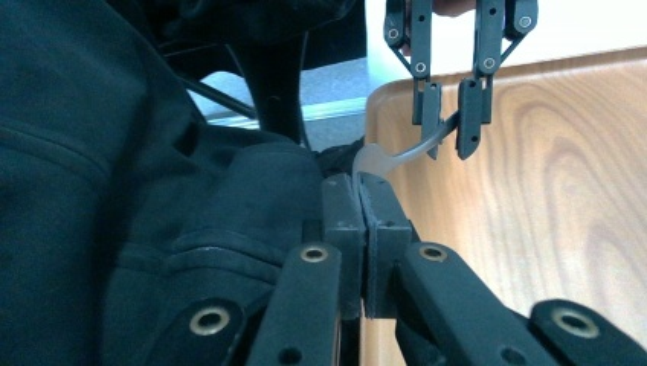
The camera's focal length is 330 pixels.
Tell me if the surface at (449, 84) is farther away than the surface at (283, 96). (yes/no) no
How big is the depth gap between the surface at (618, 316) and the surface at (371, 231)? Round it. Around 9 centimeters, I think.
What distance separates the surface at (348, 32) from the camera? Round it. 133 centimeters.
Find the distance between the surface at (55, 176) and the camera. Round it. It's 17 centimeters away.
